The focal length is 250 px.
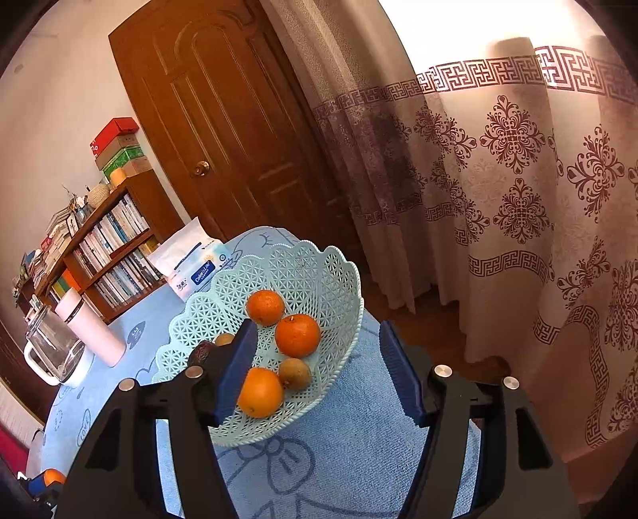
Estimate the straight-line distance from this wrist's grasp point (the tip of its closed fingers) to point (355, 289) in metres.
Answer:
0.06

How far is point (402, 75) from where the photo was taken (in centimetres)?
49.7

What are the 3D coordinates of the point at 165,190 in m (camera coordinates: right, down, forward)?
(-0.781, -0.370, 1.060)

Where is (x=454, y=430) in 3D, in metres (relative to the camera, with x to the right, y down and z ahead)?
(0.037, 0.045, 0.046)

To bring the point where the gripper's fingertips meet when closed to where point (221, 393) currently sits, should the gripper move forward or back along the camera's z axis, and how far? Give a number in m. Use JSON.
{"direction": "back", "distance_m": 0.061}

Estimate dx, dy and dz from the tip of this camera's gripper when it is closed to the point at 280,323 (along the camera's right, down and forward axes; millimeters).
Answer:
(-32, 16, 75)

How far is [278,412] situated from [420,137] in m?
0.72

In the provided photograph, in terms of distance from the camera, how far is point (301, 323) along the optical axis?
197 millimetres

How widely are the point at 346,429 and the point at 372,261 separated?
35.81 inches

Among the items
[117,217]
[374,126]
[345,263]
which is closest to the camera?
[345,263]

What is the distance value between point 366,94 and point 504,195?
482 millimetres

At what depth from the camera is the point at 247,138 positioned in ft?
3.32

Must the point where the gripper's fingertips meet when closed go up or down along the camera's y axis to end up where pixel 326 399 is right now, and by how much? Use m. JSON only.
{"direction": "down", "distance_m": 0.068}

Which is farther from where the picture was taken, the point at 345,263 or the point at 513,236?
the point at 513,236

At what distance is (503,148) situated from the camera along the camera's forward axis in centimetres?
30.8

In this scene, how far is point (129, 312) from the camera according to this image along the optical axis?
1.537ft

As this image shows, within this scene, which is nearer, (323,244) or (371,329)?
(371,329)

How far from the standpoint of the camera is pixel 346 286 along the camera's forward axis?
0.20 meters

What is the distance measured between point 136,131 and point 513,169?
1.50 metres

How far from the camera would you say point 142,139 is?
0.91 m

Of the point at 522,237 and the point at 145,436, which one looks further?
the point at 522,237

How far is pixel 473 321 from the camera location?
566mm

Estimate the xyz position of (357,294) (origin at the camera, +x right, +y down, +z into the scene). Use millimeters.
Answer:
(30, 24, 177)

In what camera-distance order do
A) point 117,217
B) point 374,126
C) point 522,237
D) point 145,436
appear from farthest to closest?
point 117,217
point 374,126
point 522,237
point 145,436

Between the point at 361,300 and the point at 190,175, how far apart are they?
1.20 meters

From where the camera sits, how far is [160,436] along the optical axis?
17.3cm

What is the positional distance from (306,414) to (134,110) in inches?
57.06
